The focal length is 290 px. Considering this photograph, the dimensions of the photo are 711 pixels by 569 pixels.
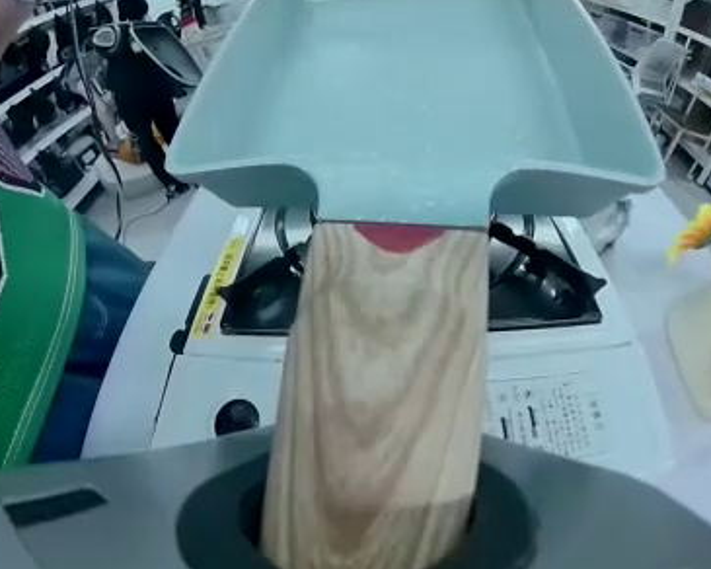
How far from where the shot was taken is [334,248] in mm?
73

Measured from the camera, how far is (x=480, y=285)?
68 mm

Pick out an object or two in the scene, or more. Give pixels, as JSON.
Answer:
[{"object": "wooden handle", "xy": [382, 404]}, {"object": "pan", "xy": [417, 73]}]

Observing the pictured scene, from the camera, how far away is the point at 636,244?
264 mm

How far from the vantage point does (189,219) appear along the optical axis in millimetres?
378

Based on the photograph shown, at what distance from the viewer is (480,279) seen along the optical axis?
0.222 ft
